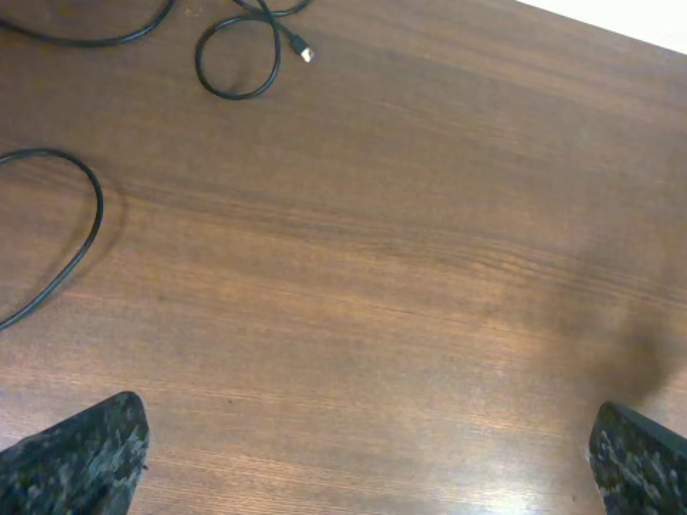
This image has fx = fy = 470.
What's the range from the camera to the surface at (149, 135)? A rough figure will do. 509 mm.
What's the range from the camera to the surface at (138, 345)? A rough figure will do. 453 mm.
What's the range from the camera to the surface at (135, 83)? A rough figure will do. 523 mm.
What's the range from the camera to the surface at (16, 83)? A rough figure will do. 501 mm.
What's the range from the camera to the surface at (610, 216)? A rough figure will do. 580 mm.
